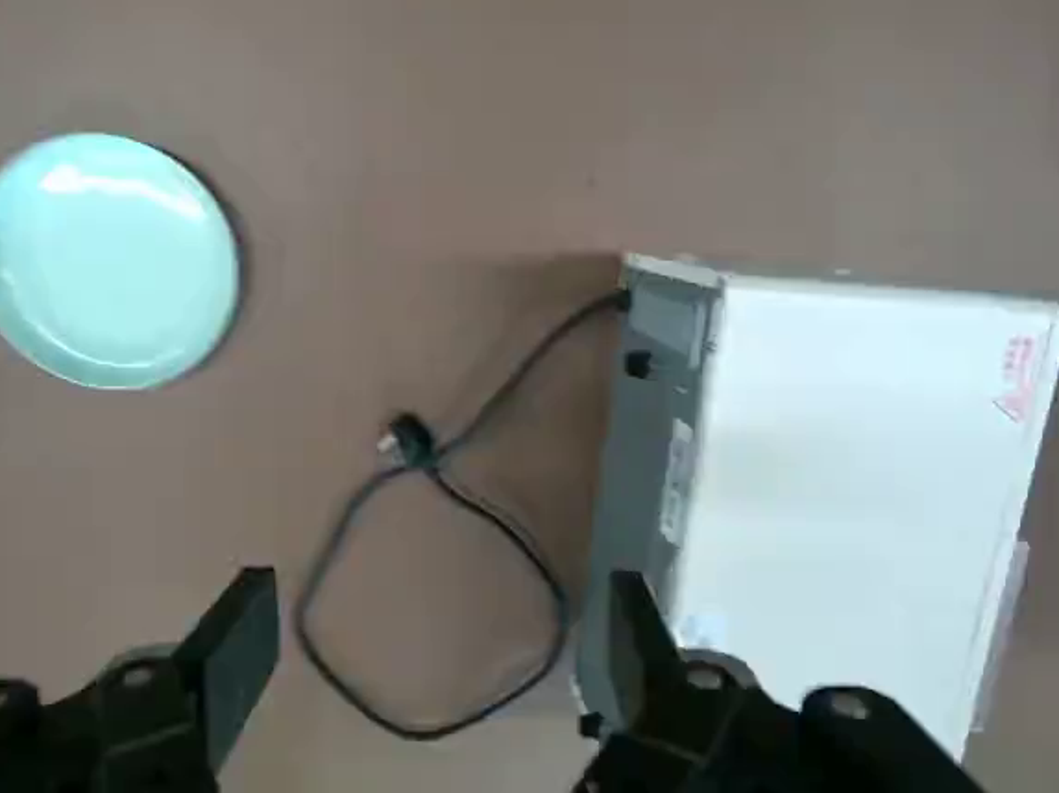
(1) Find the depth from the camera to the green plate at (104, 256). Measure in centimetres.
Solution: Looks like 52.9cm.
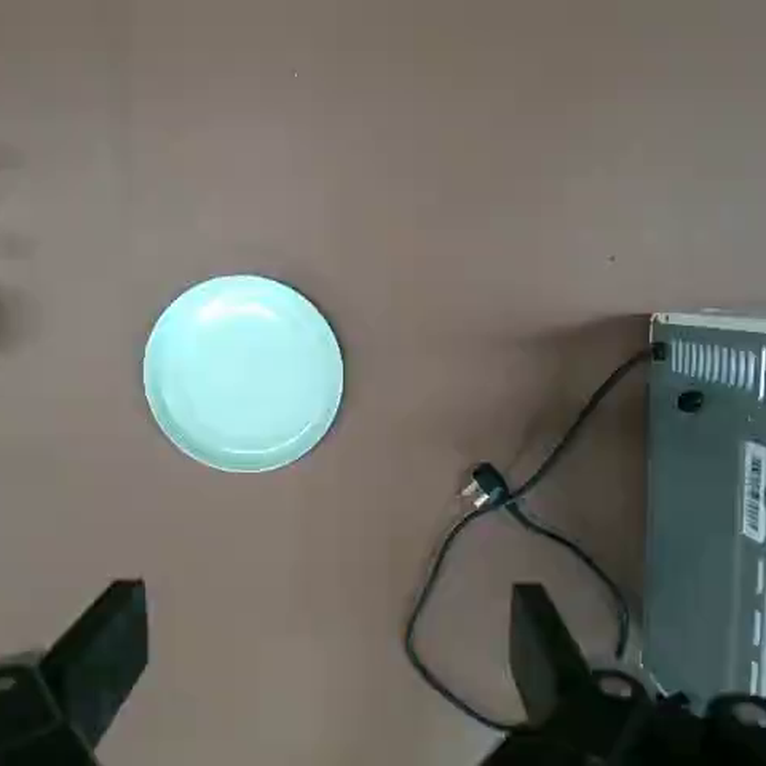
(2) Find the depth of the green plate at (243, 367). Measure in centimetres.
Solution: Looks like 58.8cm.
